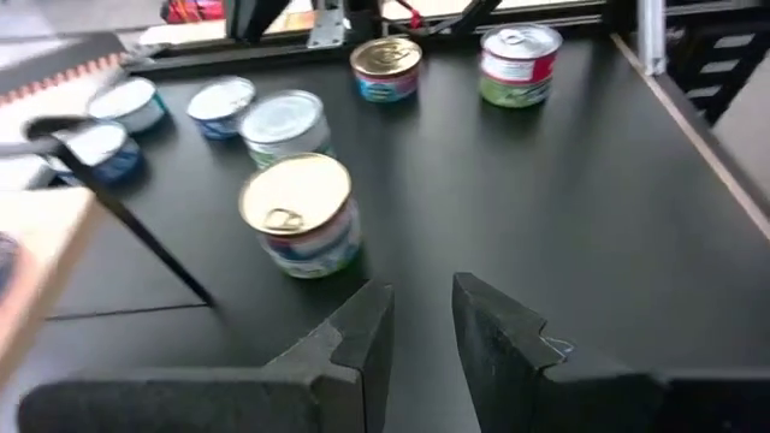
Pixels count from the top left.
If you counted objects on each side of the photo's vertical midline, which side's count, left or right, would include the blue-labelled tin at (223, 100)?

left

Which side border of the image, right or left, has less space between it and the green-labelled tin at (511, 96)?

right

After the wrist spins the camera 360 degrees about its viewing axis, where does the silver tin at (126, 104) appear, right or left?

left

